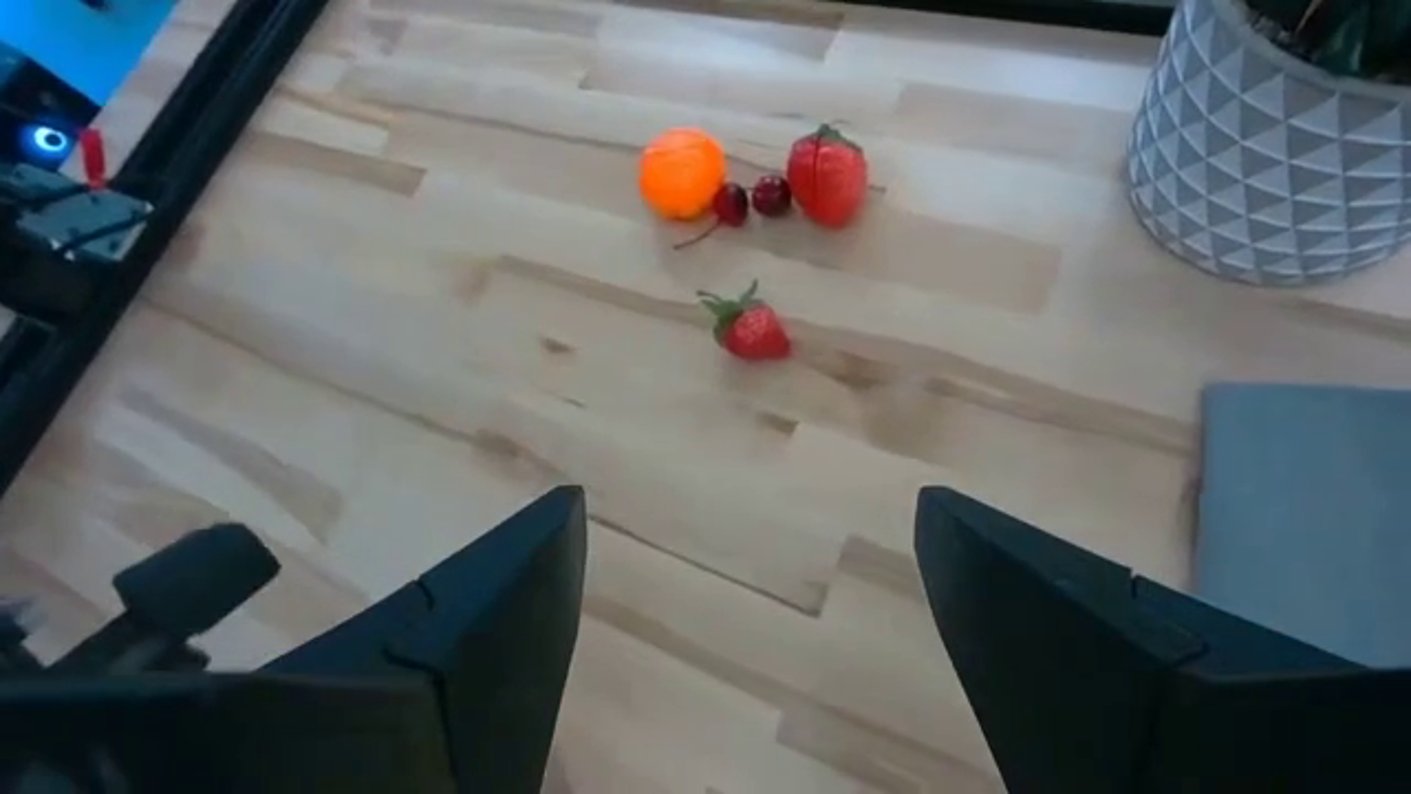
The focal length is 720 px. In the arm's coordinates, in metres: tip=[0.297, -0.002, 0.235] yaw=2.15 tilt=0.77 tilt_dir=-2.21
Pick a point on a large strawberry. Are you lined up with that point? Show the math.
Large strawberry: at (825, 173)
Going straight down, the gripper lands at: (890, 610)
Gap right in the picture ~ -0.013 m
Gap up in the picture ~ 0.219 m
Picture right, in the arm's axes = (cos(yaw), sin(yaw)) = (cos(2.15), sin(2.15)) = (-0.547, 0.837)
Picture up, in the arm's axes = (-sin(yaw), cos(yaw)) = (-0.837, -0.547)
Move = gap right * picture right + gap up * picture up = -0.013 * (-0.547, 0.837) + 0.219 * (-0.837, -0.547) = (-0.176, -0.131) m
Target = tip + move = (0.297, -0.002) + (-0.176, -0.131) = (0.121, -0.133) m
Distance to move = sqrt((-0.176)**2 + (-0.131)**2) = 0.219 m
Lined up (within 0.02 m)? 0.219 >= 0.02, so no
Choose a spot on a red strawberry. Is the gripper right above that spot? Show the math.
Red strawberry: at (752, 334)
Going straight down, the gripper lands at: (890, 610)
Gap right in the picture ~ -0.056 m
Gap up in the picture ~ 0.135 m
Picture right, in the arm's axes = (cos(yaw), sin(yaw)) = (cos(2.15), sin(2.15)) = (-0.547, 0.837)
Picture up, in the arm's axes = (-sin(yaw), cos(yaw)) = (-0.837, -0.547)
Move = gap right * picture right + gap up * picture up = -0.056 * (-0.547, 0.837) + 0.135 * (-0.837, -0.547) = (-0.082, -0.121) m
Target = tip + move = (0.297, -0.002) + (-0.082, -0.121) = (0.215, -0.123) m
Distance to move = sqrt((-0.082)**2 + (-0.121)**2) = 0.146 m
Lined up (within 0.02 m)? 0.146 >= 0.02, so no
